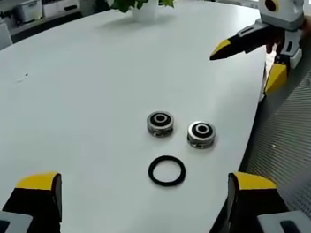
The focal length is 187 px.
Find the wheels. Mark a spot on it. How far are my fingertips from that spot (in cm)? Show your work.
Where the fingertips would meet: pixel (157, 176), depth: about 11.6 cm
Wheels: pixel (159, 123), depth: about 27.7 cm
Forward = object depth - fingertip depth = 27.7 - 11.6 = 16.1 cm
Right of the fingertips: about 0.8 cm
Down from the fingertips: about -0.7 cm
Total distance = sqrt(forward^2 + right^2 + down^2) = sqrt(16.1^2 + 0.8^2 + (-0.7)^2) = 16.1 cm
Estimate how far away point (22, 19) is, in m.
1.838
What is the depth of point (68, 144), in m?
0.267
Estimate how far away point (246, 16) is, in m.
1.103
